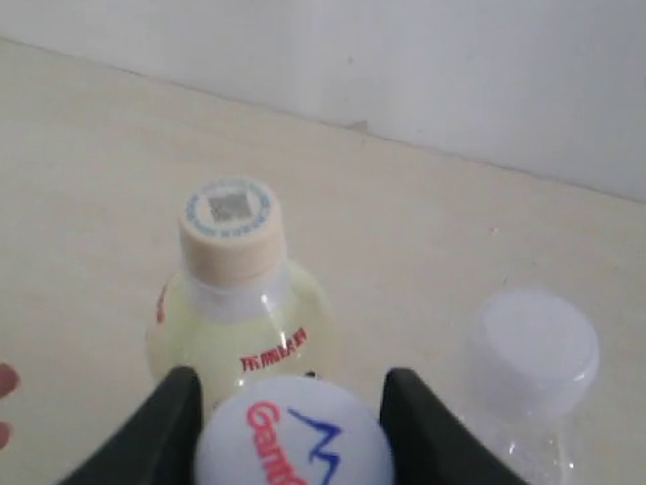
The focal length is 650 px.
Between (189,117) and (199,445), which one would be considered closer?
(199,445)

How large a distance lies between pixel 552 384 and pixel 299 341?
7.5 centimetres

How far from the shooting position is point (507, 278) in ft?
1.583

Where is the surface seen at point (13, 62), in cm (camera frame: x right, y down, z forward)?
(-33.9, -19.7, 70.8)

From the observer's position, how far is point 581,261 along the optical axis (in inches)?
19.65

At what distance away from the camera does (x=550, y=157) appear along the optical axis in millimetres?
561

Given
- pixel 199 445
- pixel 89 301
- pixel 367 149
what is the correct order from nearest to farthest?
pixel 199 445 → pixel 89 301 → pixel 367 149

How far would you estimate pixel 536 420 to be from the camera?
0.171m

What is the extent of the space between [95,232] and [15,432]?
176 mm

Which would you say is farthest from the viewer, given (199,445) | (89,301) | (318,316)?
(89,301)

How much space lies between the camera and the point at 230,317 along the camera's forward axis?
0.192 m

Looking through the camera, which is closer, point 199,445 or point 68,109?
point 199,445

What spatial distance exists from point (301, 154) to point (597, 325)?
28.5cm

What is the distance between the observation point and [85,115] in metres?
0.631

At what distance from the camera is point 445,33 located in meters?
0.527

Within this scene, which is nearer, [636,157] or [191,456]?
[191,456]

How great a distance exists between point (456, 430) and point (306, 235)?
0.419 metres

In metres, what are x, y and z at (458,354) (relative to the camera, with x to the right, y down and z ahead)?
(0.088, 0.073, 0.429)

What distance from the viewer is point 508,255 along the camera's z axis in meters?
0.502

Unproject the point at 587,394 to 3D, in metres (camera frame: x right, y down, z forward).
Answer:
(0.161, 0.093, 0.409)

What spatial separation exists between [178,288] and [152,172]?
38.3 cm

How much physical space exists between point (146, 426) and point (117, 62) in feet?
2.215

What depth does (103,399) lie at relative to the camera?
1.288 ft
